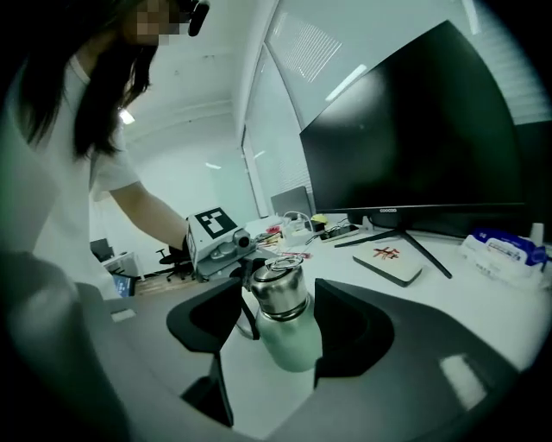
For my depth test, please say which of the spot at (290,201) and the steel lid seen at (281,289) is the farther object.
The spot at (290,201)
For this photo, is the spot at (241,124) or the spot at (192,149) closer to the camera?
The spot at (241,124)
Need the farther of the spot at (327,275) and the spot at (157,249) from the camera.
The spot at (157,249)
Straight-line distance, the steel lid seen at (281,289) to the spot at (326,172)?
45.0 centimetres
